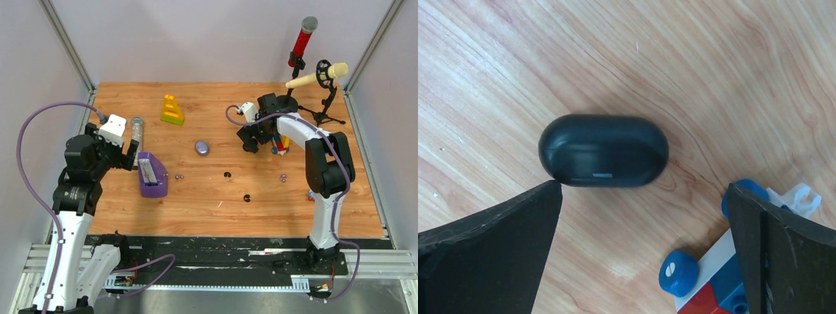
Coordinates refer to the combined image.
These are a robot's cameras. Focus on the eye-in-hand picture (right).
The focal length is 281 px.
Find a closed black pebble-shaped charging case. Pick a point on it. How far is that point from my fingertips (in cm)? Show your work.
Where the fingertips would meet: pixel (642, 189), depth ~ 14.9 cm
Closed black pebble-shaped charging case: pixel (603, 149), depth ~ 14.0 cm
Ahead = object depth - fingertip depth = 14.0 - 14.9 = -0.9 cm
Right of the fingertips ~ -1.9 cm
Down from the fingertips ~ -2.1 cm
Total distance = sqrt(ahead**2 + right**2 + down**2) = sqrt((-0.9)**2 + (-1.9)**2 + (-2.1)**2) = 3.0 cm
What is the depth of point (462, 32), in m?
0.134
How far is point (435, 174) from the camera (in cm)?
15.9
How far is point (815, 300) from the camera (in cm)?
6.8
